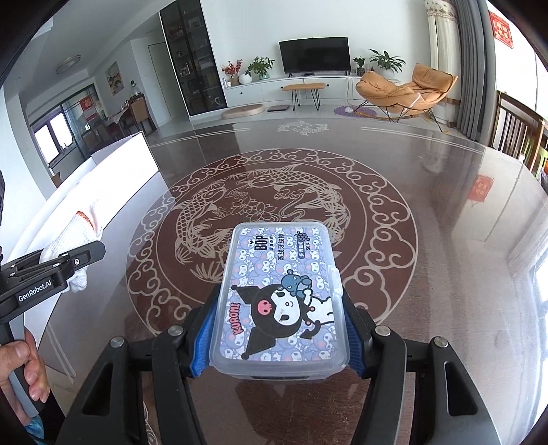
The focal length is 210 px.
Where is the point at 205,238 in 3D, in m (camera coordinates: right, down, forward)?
(-0.071, 0.003, 0.199)

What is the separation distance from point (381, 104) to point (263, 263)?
1767mm

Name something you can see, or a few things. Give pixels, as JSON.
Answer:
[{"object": "glass-topped table", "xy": [428, 240]}, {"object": "clear plastic floss-pick box", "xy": [281, 298]}]

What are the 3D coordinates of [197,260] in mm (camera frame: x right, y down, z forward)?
(-72, 23, 180)

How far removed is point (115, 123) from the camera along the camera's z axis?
9.077 feet

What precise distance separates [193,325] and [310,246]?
74 millimetres

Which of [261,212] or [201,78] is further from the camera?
[201,78]

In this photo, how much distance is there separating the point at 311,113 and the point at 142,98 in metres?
3.46

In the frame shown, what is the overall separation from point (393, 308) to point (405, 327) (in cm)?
1.6

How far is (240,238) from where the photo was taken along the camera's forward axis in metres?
0.12

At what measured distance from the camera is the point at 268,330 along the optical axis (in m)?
0.08

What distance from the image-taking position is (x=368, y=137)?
11.99 inches

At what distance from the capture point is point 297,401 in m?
0.09

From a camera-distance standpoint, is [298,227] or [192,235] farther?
[192,235]

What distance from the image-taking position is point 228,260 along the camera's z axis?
11.3 centimetres

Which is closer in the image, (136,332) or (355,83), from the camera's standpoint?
(136,332)

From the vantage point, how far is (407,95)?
1.05m

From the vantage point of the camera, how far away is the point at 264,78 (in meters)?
2.35
